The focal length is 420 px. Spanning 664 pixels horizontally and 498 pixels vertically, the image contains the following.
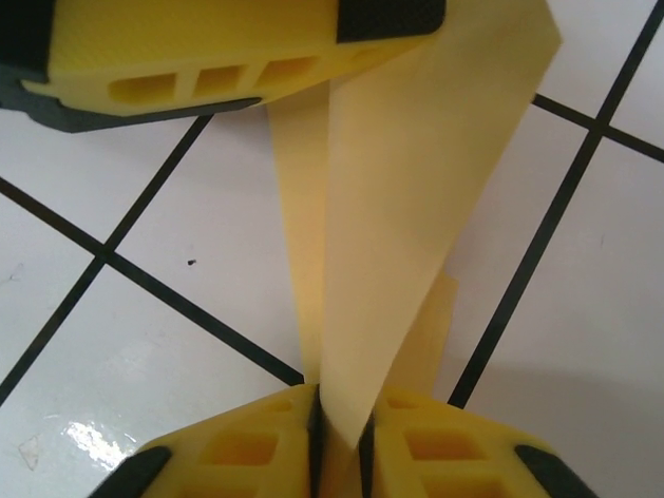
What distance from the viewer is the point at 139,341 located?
108mm

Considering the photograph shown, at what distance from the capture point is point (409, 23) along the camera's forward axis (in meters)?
0.071

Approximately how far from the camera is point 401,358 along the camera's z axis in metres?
0.101

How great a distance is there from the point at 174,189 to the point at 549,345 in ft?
0.353

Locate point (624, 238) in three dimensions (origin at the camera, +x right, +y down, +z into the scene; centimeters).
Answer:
(7.5, -0.3, 10.6)

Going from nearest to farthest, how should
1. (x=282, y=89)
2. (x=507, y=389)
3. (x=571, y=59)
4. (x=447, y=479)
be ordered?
(x=447, y=479), (x=282, y=89), (x=507, y=389), (x=571, y=59)

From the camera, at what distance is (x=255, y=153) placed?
120 mm

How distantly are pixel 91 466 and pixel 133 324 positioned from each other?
0.035 meters

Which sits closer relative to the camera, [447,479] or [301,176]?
[447,479]

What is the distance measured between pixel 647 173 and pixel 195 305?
0.125 m

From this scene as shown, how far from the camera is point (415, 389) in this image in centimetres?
10.0

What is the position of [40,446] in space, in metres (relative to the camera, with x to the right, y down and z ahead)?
(-0.073, 0.050, 0.103)

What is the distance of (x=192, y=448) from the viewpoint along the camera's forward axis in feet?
0.211

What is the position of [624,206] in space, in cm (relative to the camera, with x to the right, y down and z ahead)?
(7.7, -1.1, 10.8)

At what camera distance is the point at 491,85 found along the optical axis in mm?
80

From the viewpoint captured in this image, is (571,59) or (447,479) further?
(571,59)

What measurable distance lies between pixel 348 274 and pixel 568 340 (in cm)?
6.0

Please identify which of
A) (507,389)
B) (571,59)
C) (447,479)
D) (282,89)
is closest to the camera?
(447,479)

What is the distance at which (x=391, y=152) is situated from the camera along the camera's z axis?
78mm

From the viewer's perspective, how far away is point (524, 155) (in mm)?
114

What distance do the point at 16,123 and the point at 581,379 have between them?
0.175 metres

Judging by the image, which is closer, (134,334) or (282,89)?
(282,89)

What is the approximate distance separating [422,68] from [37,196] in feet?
0.375
